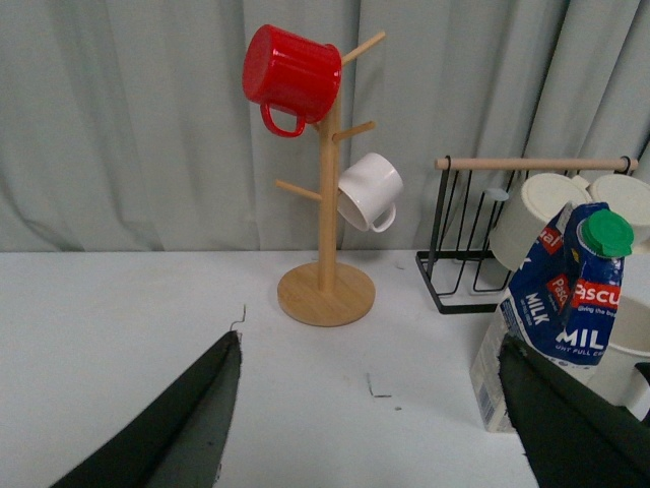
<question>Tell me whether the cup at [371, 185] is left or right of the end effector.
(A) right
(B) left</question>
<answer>A</answer>
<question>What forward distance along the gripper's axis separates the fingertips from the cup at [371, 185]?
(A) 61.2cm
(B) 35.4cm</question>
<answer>B</answer>
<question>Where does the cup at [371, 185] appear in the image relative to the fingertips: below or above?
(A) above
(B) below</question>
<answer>A</answer>
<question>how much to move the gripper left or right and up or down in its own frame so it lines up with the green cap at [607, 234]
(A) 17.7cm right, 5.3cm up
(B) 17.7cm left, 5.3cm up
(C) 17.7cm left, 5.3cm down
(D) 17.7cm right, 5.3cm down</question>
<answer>D</answer>
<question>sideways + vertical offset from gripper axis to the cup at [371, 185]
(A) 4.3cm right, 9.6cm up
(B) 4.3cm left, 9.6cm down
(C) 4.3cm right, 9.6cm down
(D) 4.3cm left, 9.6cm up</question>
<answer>C</answer>
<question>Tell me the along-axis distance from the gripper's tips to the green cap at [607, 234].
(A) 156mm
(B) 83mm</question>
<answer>A</answer>
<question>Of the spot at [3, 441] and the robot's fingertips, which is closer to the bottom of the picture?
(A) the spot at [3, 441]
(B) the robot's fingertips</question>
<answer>A</answer>
